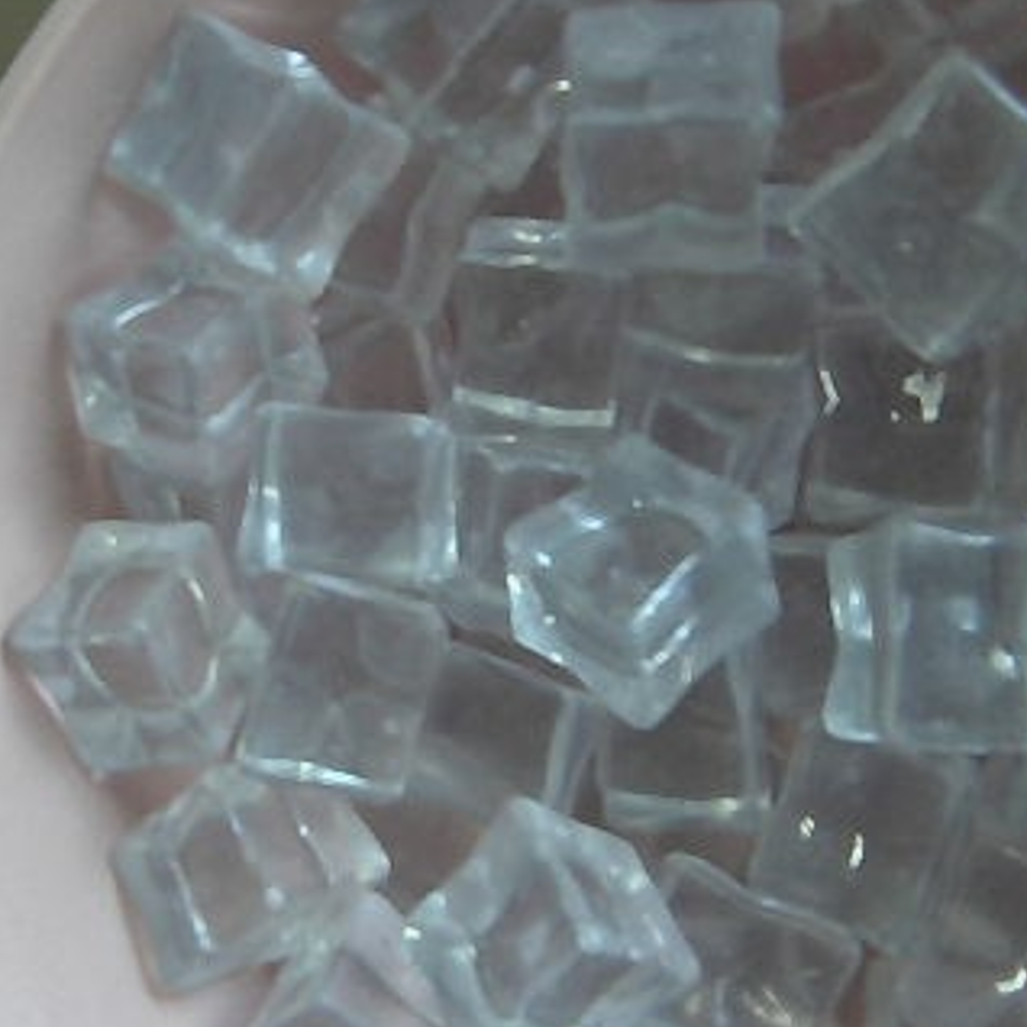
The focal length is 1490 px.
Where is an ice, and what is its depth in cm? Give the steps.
Pixel: (143, 644)
Opposite edges: (79, 531), (196, 765)
Apparent size = sqrt((196 - 79)**2 + (765 - 531)**2) = 262 px
Real size ~ 3.3 cm
Depth = focal length * real size / apparent size = 1490 * 3.3 / 262 = 18.8 cm
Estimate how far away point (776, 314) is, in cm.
17.6
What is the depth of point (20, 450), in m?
0.180
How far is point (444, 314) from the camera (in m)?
0.188
